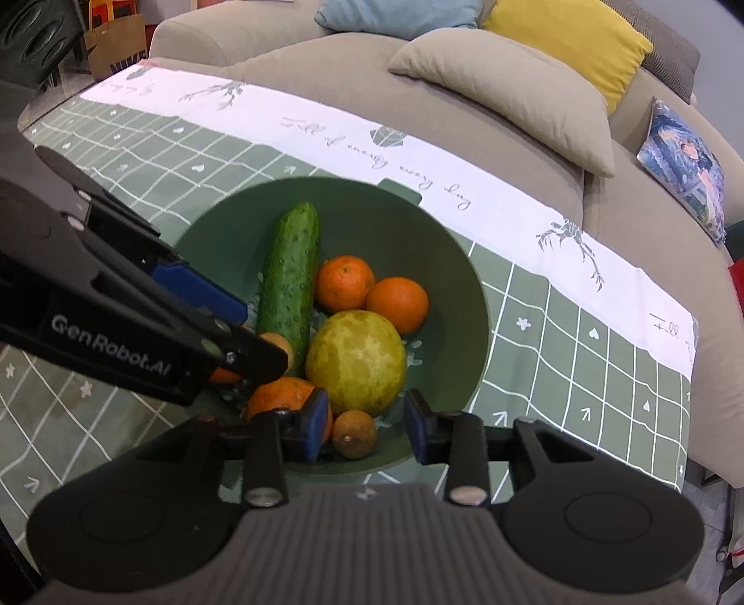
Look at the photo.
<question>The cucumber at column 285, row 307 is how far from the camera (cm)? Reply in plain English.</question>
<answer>The cucumber at column 285, row 307 lies at roughly 21 cm from the camera.</answer>
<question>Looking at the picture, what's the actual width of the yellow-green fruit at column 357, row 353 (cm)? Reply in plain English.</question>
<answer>The width of the yellow-green fruit at column 357, row 353 is 6 cm.</answer>
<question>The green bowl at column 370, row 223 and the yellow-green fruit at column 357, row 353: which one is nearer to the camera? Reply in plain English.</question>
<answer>In the depth comparison of the green bowl at column 370, row 223 and the yellow-green fruit at column 357, row 353, the closer one is the yellow-green fruit.</answer>
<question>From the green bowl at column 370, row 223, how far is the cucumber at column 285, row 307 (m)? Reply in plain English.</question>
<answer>The segment joining the green bowl at column 370, row 223 and the cucumber at column 285, row 307 has a length of 0.09 m.</answer>
